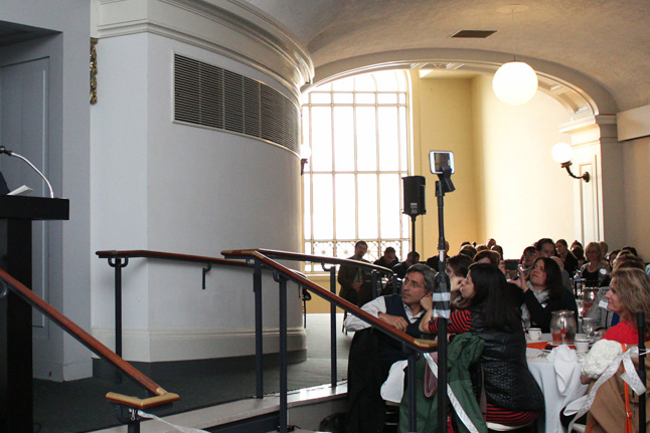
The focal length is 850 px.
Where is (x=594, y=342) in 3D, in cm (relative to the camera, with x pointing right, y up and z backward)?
(139, -65, -462)

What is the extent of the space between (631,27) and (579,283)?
11.3ft

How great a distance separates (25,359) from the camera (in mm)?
3417

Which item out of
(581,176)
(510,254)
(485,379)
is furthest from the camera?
(510,254)

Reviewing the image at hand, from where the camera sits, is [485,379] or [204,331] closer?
[485,379]

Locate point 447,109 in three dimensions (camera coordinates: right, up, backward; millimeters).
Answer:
(2611, 2326, -18528)

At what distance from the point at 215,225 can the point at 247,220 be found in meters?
0.46

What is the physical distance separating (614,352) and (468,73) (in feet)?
49.6

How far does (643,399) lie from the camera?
144 inches

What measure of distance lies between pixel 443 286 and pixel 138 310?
272cm

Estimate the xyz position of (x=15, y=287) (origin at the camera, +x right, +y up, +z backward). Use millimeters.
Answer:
(-1119, -261, -2998)

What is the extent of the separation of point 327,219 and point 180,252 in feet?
38.7

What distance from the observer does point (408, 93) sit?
18.2 m

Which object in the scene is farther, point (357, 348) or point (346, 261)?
point (346, 261)

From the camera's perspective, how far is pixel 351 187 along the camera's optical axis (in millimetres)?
17598

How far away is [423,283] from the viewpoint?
474 centimetres

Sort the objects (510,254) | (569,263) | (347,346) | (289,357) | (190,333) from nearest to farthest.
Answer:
1. (190,333)
2. (289,357)
3. (347,346)
4. (569,263)
5. (510,254)

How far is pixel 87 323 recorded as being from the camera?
17.9ft

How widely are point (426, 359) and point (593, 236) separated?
1011cm

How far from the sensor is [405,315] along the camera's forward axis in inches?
192

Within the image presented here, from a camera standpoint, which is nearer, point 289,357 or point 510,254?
point 289,357

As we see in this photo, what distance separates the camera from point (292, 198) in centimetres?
746

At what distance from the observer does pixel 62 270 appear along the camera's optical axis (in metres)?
5.43
